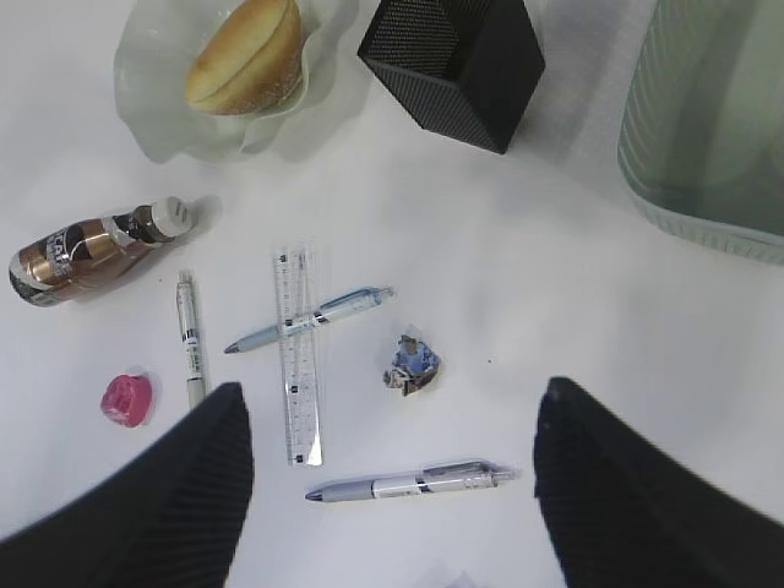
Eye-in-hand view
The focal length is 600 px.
Input: With the camera held level facing south, which way from centre lies the loaf, east or west?
Output: east
Input: To centre the loaf by trimming the frame, which side should I trim, right or left?
Output: right
